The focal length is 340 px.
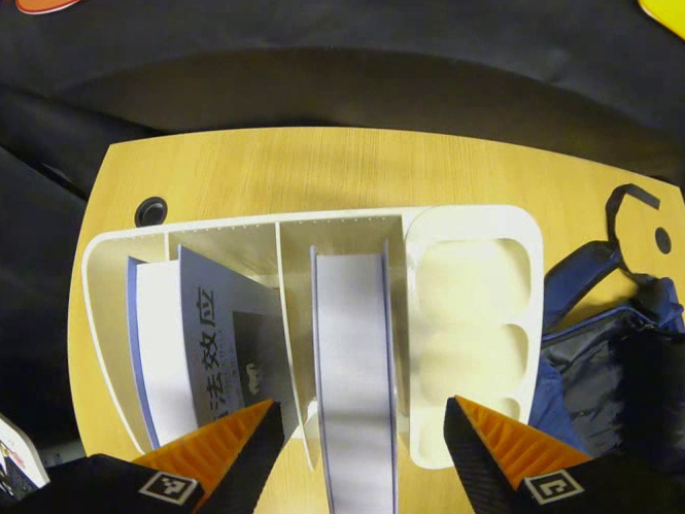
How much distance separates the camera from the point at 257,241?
0.22 metres

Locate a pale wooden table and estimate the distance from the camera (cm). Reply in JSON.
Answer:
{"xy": [366, 164], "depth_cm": 39.0}

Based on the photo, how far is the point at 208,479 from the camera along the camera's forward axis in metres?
0.07

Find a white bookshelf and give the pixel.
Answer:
(313, 238)

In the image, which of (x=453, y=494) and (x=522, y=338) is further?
(x=453, y=494)

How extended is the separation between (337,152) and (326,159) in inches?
0.69

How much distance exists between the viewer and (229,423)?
11.3 cm

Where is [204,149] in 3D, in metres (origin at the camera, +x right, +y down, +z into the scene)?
(-0.191, -0.168, 0.399)

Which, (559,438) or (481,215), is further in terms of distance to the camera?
(559,438)

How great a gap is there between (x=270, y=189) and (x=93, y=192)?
298 mm

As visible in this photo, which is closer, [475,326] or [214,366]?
[214,366]

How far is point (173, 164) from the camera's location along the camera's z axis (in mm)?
394

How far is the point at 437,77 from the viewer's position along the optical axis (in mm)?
283

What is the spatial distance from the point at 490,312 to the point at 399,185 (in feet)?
0.78

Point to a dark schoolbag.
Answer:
(653, 381)

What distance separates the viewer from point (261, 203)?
1.240 feet

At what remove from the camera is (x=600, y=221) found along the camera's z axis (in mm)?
368

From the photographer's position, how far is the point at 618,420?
0.27 meters

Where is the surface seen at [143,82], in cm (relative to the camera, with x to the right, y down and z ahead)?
(-23.5, -23.2, 27.5)

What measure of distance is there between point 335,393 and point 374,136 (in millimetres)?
368
